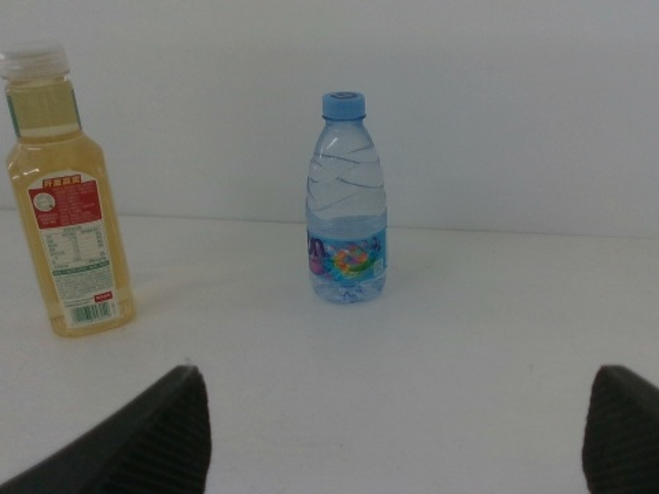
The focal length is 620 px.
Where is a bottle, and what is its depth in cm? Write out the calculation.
Pixel: (58, 176)
Edges: (22, 44), (100, 330)
Size in the image = sqrt((100 - 22)^2 + (330 - 44)^2) = 296 px
Real size: about 20.5 cm
Depth = focal length * real size / size in the image = 620 * 20.5 / 296 = 42.9 cm
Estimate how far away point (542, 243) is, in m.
0.613
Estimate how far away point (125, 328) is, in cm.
47.4
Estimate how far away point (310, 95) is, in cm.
59.9
